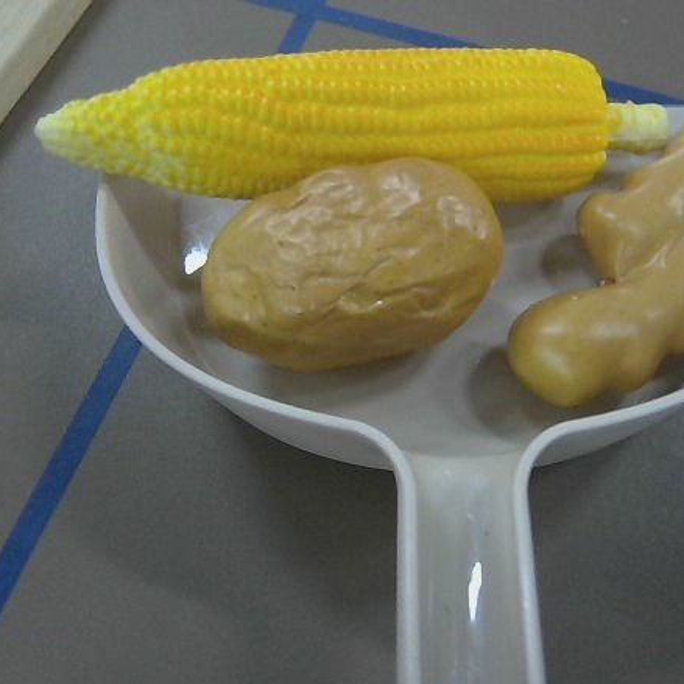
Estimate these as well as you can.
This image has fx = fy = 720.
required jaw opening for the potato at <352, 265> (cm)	6
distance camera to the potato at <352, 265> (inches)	8
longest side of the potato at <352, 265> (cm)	9
